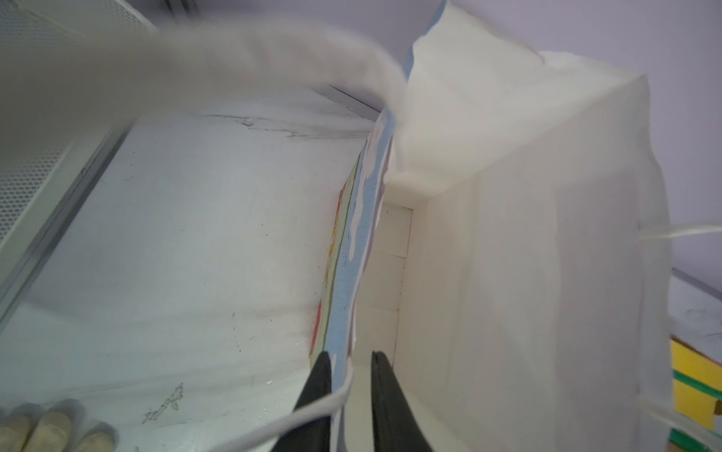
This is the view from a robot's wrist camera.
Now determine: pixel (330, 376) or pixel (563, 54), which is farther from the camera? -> Comparing pixel (330, 376) with pixel (563, 54), the object at greater depth is pixel (563, 54).
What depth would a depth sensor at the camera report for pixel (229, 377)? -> The range from the camera to pixel (229, 377) is 29.5 cm.
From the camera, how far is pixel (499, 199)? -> Pixel (499, 199) is at a depth of 20.0 cm.
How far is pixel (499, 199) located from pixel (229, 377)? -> The distance from pixel (499, 199) to pixel (229, 377) is 33.2 cm.
